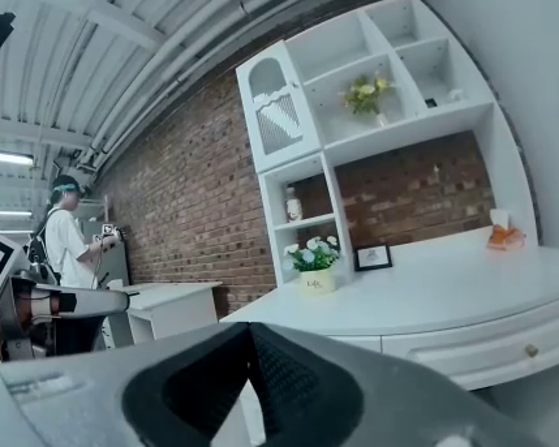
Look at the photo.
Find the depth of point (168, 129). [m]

1.680 m

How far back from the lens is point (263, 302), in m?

0.615 m

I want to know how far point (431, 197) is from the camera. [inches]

32.9 in

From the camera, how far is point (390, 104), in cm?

77.6 cm

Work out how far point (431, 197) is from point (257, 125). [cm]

89.1 cm

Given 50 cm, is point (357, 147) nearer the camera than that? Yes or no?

No

